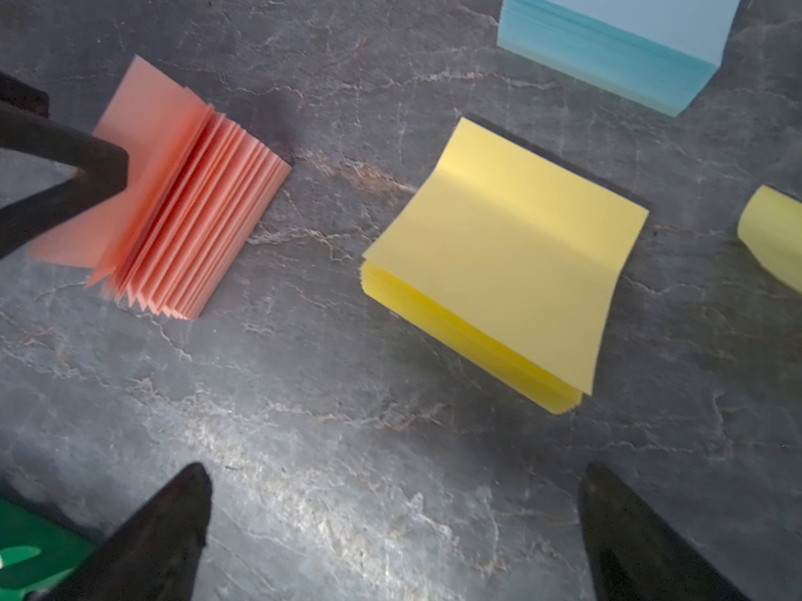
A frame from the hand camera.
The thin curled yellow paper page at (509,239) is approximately 3 inches in width.
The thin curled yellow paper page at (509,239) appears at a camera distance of 6 inches.
